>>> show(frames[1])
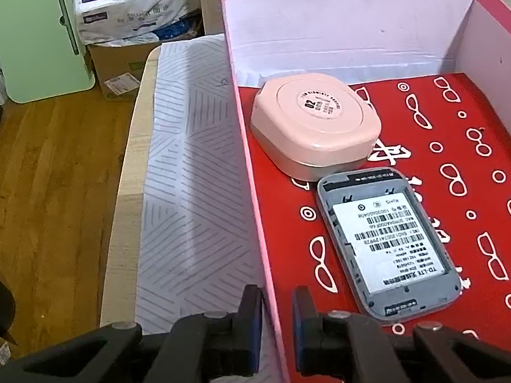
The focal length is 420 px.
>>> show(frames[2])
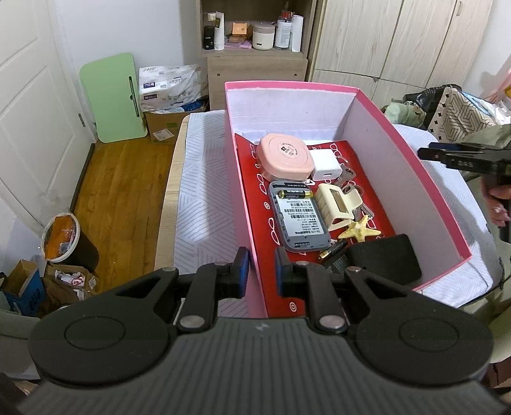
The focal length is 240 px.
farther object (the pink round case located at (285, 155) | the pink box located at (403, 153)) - the pink round case
